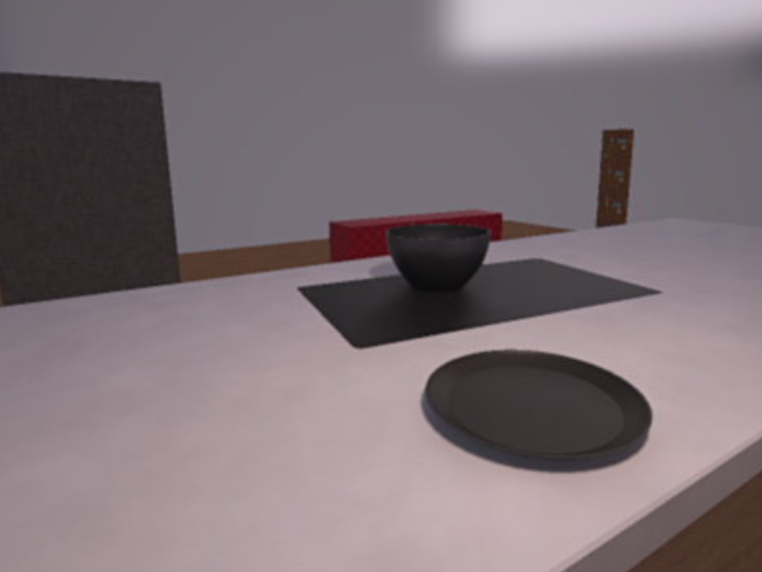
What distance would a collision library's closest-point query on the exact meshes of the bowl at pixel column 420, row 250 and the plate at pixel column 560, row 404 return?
~183 mm.
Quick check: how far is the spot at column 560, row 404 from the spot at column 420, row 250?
~274 mm.
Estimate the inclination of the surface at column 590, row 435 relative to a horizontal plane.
~0°.
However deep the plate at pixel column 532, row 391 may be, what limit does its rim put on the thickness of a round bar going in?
~142 mm.
